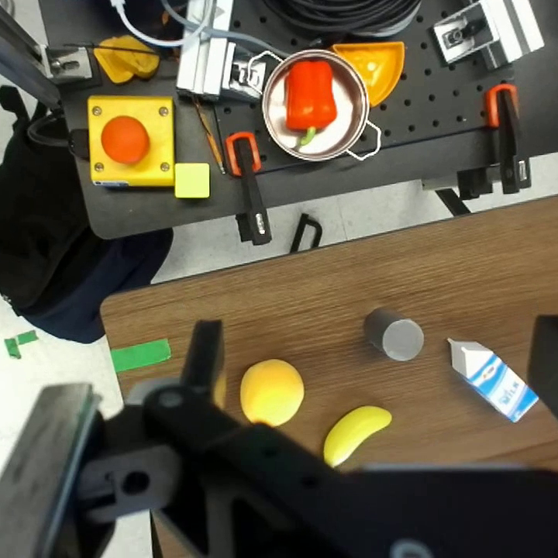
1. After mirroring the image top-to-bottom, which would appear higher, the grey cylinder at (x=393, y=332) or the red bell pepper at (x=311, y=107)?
the grey cylinder
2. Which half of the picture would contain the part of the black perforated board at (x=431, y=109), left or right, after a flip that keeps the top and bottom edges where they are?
left
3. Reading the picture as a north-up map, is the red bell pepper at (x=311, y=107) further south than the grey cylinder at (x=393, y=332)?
no
